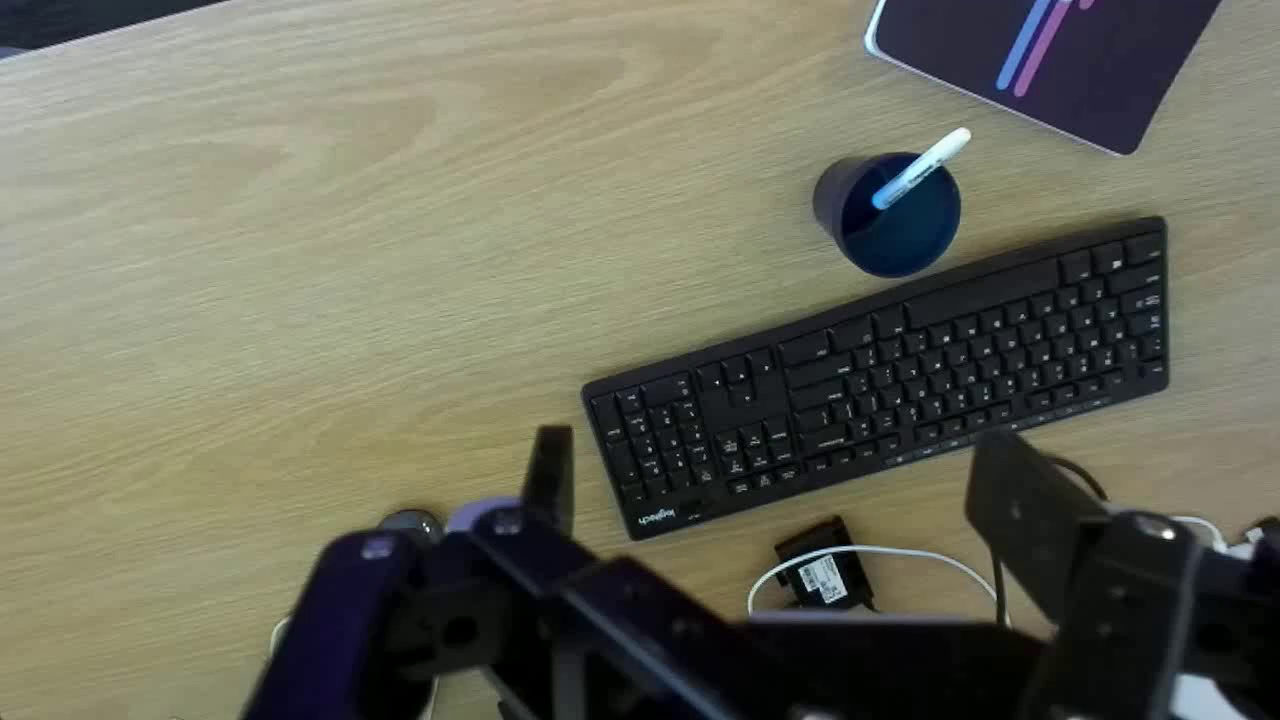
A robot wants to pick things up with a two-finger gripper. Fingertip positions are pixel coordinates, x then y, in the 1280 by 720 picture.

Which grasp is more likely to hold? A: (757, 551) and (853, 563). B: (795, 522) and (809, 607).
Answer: B

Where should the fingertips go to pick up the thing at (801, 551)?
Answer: [[794, 525], [802, 607]]

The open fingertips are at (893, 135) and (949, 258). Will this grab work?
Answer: Yes

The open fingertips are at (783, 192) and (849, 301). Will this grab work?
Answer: No

